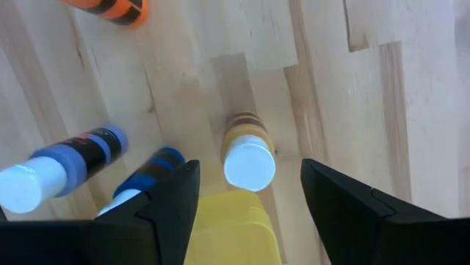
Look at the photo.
Along the direction of approach, how far does the yellow tray located at (229, 213) lie ahead of the tips (inches)? Answer: 2.3
Along the direction of approach, how far does the white cap located at (33, 180) lie ahead of the tips (inches)? Answer: 0.6
Relative to the gripper's current aim, how far over and up or down is the yellow tray located at (229, 213) (inches)? Answer: left: 0.6, down: 2.8
Which way to the white cap located at (33, 180) from the tool tip, left or right? Answer: left
